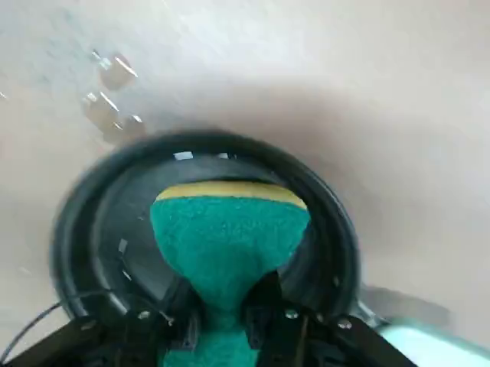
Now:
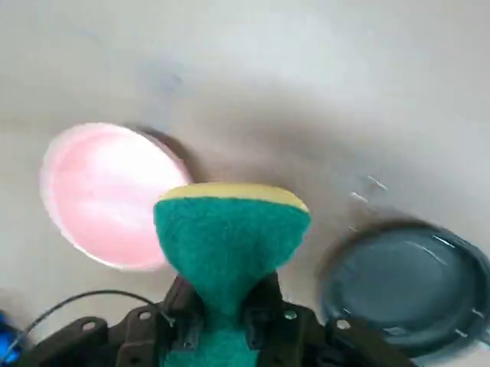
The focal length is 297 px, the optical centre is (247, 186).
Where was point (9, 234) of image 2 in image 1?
out of view
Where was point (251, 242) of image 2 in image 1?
moved
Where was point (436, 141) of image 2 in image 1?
out of view
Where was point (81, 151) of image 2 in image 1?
out of view
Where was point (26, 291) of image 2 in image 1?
out of view
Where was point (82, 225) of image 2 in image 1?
out of view
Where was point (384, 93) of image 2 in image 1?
out of view
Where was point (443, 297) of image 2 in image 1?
[289, 265]
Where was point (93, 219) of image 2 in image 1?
out of view
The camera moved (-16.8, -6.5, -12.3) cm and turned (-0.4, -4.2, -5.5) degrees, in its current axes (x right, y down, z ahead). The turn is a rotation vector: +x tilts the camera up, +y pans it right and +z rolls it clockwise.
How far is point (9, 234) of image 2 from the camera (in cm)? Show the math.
Match in image 1: out of view, so can't triangulate
Depth ≈ 35.6 cm
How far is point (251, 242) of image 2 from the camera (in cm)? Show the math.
Match in image 1: it moved, so can't triangulate
Depth ≈ 11.9 cm
